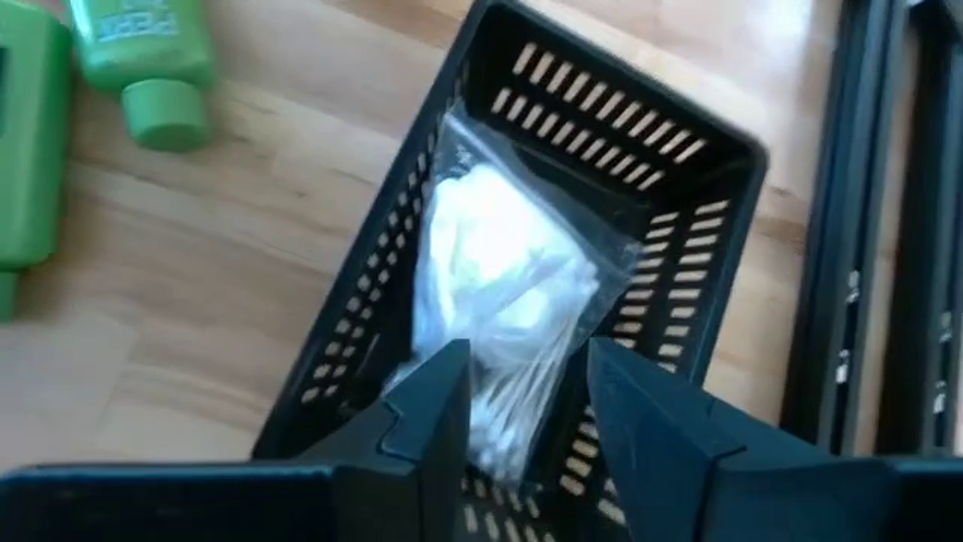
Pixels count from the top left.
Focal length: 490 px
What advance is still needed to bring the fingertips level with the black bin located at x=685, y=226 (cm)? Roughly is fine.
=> It's 8 centimetres.
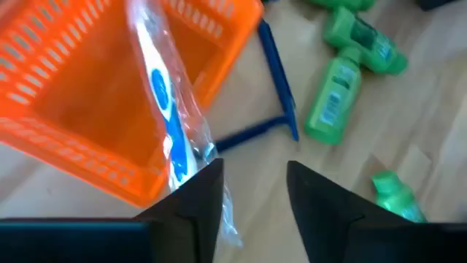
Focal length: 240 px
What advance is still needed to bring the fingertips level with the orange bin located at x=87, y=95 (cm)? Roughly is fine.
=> It's 7 centimetres.
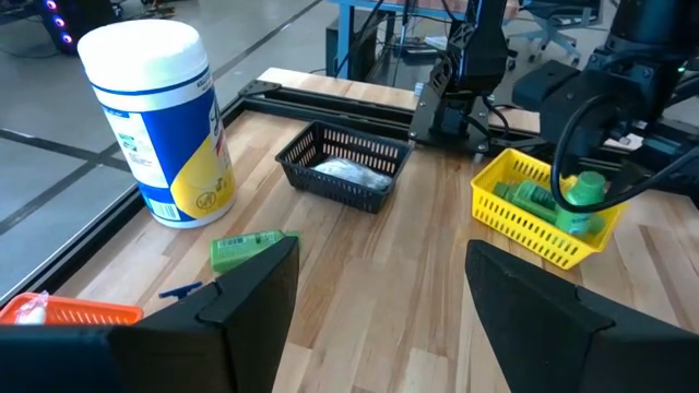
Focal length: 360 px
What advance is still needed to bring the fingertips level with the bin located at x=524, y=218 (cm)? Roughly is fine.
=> It's 28 centimetres.
